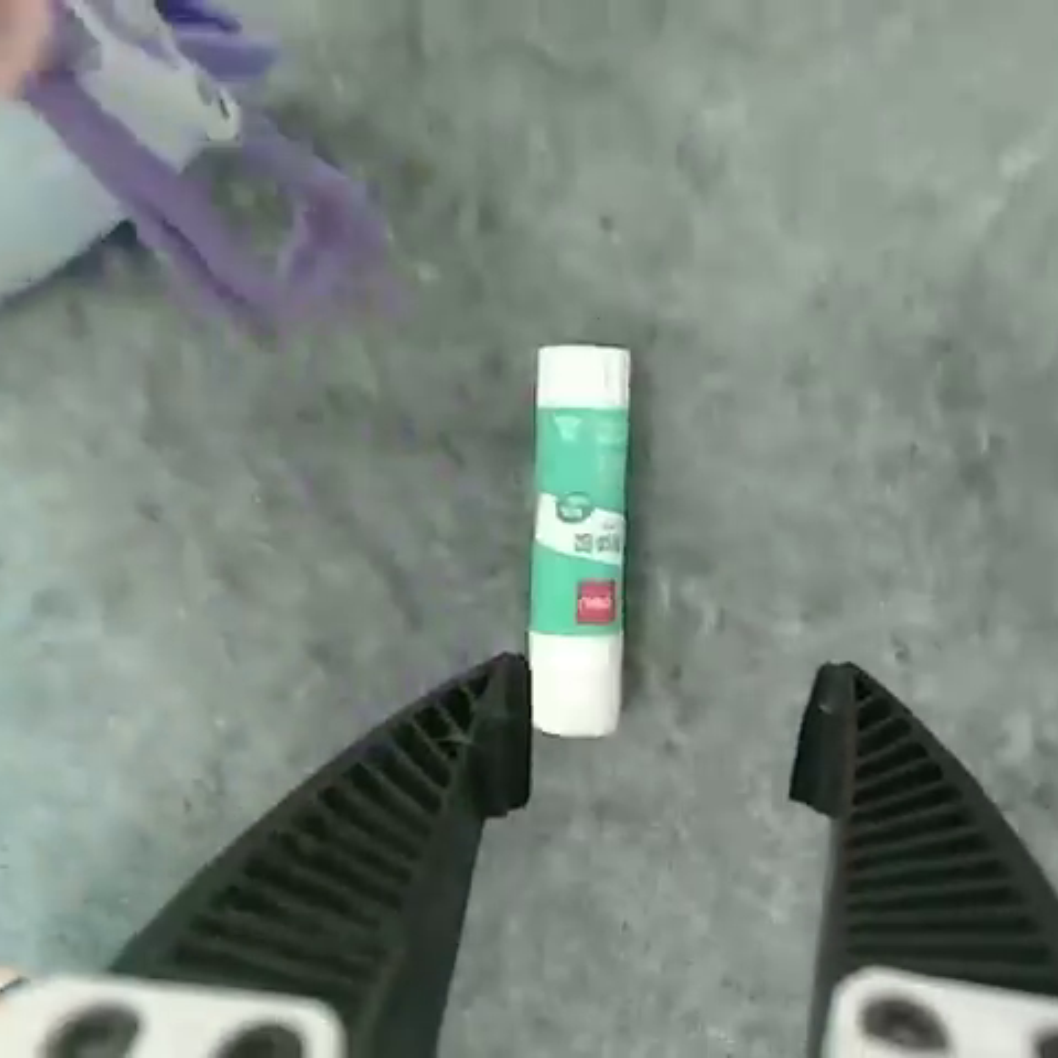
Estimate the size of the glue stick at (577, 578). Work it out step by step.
Real size ≈ 8.1 cm
Endpoints: (573, 735), (583, 347)
Apparent size = √((583 − 573)² + (735 − 347)²) = 388 px
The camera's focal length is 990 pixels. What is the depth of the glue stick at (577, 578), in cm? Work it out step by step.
Depth = focal length × real size ÷ apparent size = 990 × 8.1 ÷ 388 = 20.7 cm
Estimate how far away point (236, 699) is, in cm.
23.9
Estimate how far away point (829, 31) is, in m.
0.208
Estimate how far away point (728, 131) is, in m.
0.212
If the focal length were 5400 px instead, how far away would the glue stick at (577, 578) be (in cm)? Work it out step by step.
Depth = focal length × real size ÷ apparent size = 5400 × 8.1 ÷ 388 = 112.7 cm
